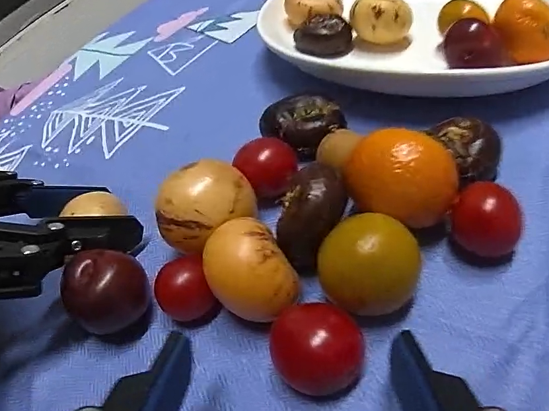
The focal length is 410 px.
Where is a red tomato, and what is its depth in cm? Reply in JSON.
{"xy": [315, 341], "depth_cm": 12.3}
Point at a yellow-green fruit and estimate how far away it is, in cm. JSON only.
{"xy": [370, 258], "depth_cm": 13.2}
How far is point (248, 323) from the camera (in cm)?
16.0
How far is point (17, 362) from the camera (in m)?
0.169
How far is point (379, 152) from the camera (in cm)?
15.0
